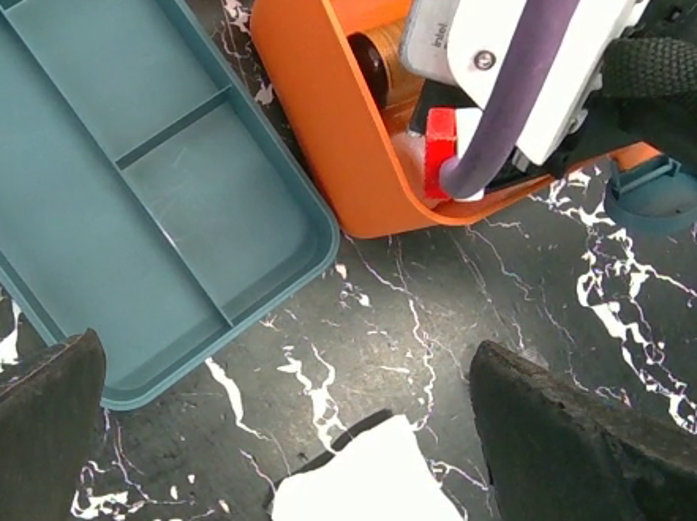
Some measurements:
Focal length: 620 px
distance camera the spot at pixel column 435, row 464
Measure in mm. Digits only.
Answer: 374
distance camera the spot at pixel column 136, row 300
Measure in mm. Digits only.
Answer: 326
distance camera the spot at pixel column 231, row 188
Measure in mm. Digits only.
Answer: 344
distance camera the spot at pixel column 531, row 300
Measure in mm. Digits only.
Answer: 398
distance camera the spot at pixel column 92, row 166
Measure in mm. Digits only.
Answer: 322
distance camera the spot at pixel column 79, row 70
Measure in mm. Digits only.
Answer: 322
